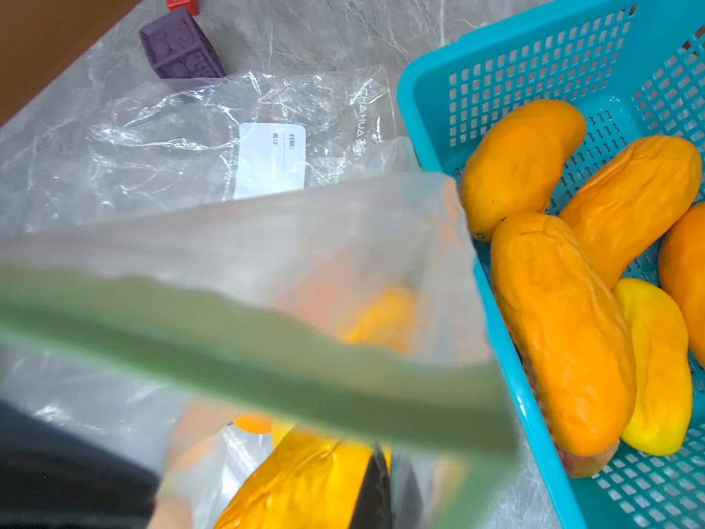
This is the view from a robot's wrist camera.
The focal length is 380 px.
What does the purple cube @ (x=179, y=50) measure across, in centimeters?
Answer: Around 6.0 centimeters across.
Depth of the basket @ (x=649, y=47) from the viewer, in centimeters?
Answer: Looks like 33.2 centimeters.
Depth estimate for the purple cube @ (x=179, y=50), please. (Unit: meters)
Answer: Roughly 0.381 meters.
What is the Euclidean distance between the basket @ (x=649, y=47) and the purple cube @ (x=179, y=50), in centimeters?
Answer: They're about 44.6 centimeters apart.
